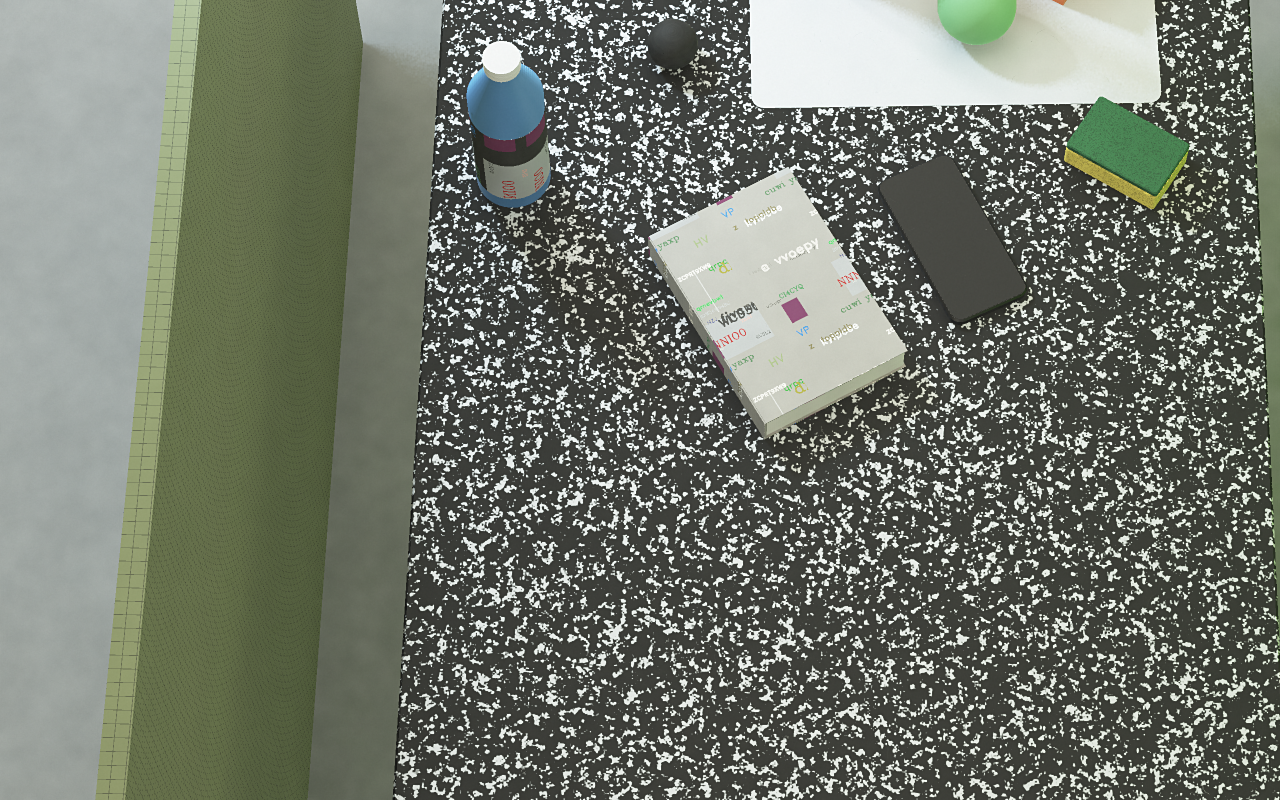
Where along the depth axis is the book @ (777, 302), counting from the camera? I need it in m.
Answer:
2.92 m
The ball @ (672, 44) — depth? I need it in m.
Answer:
3.01 m
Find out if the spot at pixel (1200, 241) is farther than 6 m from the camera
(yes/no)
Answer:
no
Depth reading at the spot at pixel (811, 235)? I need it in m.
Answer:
2.95 m
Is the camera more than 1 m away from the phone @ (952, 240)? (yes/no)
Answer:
yes
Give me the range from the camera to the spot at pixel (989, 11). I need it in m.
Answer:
3.00 m
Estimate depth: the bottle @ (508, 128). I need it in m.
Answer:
2.88 m
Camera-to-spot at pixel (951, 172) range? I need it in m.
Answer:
2.99 m
